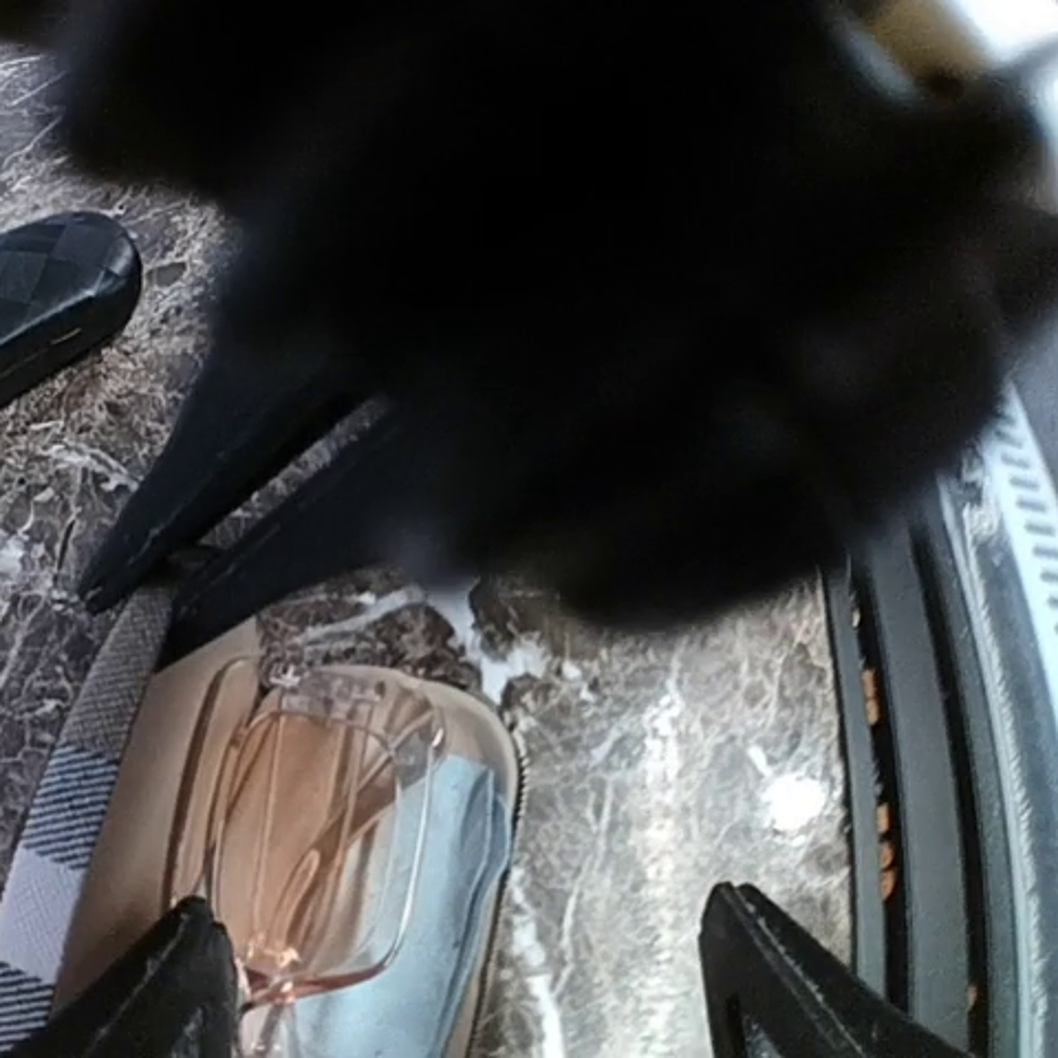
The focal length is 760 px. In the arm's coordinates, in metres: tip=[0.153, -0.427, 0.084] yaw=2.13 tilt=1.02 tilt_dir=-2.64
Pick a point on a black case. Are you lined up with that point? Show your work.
Black case: pixel (27, 298)
Where the gripper would land, going straight down: (448, 954)
Error right in the picture ≈ -0.140 m
Error up in the picture ≈ 0.180 m
Picture right, in the arm's axes = (cos(yaw), sin(yaw)) = (cos(2.13), sin(2.13)) = (-0.531, 0.848)
Picture up, in the arm's axes = (-sin(yaw), cos(yaw)) = (-0.848, -0.531)
Move = error right × picture right + error up × picture up = -0.140 × (-0.531, 0.848) + 0.180 × (-0.848, -0.531) = (-0.078, -0.214) m
Goal = tip + move = (0.153, -0.427) + (-0.078, -0.214) = (0.075, -0.641) m
Length of the move = √((-0.078)² + (-0.214)²) = 0.228 m
Lined up (within 0.02 m)? 0.228 ≥ 0.02, so no
